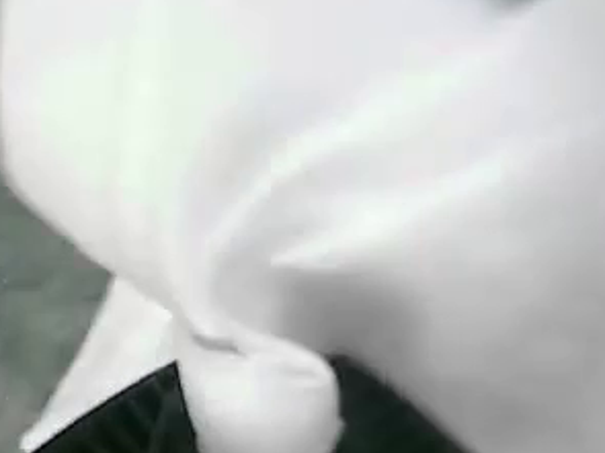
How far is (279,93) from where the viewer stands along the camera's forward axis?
11.1cm

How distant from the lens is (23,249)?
122 mm

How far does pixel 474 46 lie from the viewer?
113 mm

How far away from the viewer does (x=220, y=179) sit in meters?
0.11

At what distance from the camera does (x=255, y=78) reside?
11.0cm

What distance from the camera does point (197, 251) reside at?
115mm

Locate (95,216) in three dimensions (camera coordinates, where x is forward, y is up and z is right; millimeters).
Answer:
(114, 1, -26)

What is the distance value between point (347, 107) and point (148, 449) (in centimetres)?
4.7

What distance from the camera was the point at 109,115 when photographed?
0.11 metres

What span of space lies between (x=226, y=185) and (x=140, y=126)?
0.041 feet

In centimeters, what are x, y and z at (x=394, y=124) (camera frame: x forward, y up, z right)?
(11.3, 1.3, 1.1)

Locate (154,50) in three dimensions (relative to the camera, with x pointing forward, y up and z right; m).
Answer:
(0.109, 0.021, -0.017)

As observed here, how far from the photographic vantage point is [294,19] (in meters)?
0.11

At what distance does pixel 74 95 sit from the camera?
0.359ft
